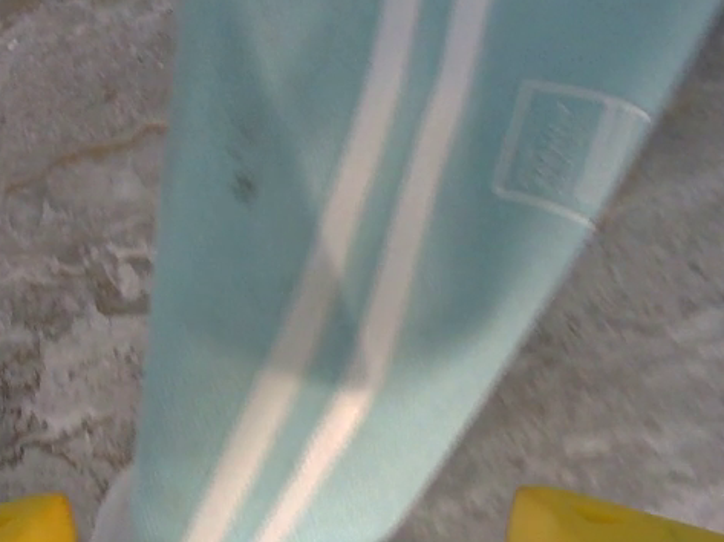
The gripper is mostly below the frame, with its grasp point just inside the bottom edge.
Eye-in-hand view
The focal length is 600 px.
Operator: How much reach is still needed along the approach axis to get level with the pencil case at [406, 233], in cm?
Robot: Around 3.9 cm to go.
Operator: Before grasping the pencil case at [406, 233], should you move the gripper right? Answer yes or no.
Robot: yes
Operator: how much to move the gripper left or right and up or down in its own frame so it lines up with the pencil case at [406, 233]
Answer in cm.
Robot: It's 2.2 cm right and 3.4 cm up.
